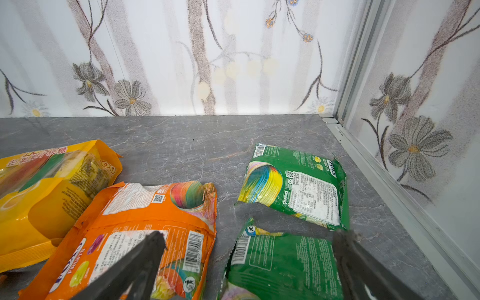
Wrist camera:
Q: If the frame were rotated by two half-turns, where would the green packet at (295, 181) sit relative to the orange packet at (130, 209), left or right? Return JSON.
A: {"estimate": "right"}
Q: Suppose a coordinate system puts the orange packet at (130, 209) at a higher x than the green packet at (295, 181). Toward which image side, left or right, does x increase? Return JSON.
A: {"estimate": "left"}
